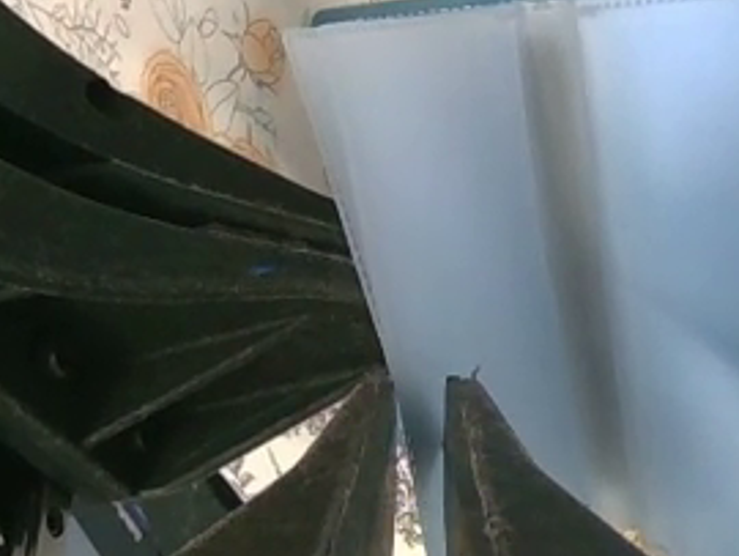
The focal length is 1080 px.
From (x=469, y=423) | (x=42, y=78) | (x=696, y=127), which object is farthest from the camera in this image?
(x=42, y=78)

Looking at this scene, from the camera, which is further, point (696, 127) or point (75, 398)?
point (75, 398)

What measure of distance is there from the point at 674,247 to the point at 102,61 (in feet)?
0.752

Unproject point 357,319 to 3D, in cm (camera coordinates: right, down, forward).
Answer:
(-0.2, 0.7, 19.4)

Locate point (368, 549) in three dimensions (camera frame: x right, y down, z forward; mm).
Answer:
(0, 27, 107)

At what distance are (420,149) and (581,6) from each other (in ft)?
0.122

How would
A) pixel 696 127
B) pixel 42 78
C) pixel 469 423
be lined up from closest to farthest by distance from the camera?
pixel 469 423 < pixel 696 127 < pixel 42 78

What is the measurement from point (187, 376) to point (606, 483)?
7.9 cm

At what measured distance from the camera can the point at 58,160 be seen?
0.580 ft

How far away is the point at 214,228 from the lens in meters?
0.182

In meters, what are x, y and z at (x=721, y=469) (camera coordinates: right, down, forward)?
(0.057, 0.031, 0.171)

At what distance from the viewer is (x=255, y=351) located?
193mm

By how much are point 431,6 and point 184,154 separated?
60 millimetres

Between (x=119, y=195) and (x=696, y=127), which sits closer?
(x=696, y=127)

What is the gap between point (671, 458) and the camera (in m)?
0.181

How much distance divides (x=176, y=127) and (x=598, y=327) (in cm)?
8.1

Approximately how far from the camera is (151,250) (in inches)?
6.79

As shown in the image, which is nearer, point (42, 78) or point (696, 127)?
point (696, 127)

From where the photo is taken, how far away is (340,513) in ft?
0.316

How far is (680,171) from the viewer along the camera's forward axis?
157 millimetres

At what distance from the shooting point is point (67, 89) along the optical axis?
17.8cm

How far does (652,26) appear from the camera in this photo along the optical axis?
15.3 cm
